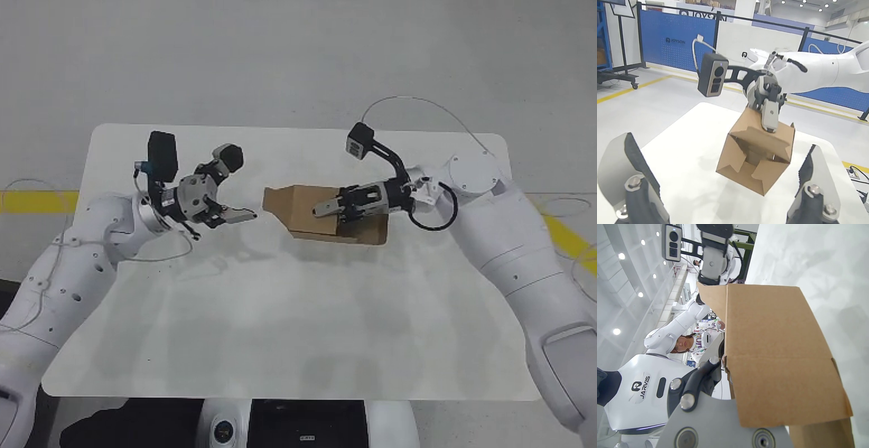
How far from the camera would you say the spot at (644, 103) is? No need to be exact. 2.0 metres
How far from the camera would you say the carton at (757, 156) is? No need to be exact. 0.2 metres
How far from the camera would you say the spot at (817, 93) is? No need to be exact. 3.1 metres
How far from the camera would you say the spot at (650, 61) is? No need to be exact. 3.5 metres
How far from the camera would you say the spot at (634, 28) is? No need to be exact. 3.2 metres
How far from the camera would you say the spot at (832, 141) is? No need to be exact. 2.0 metres
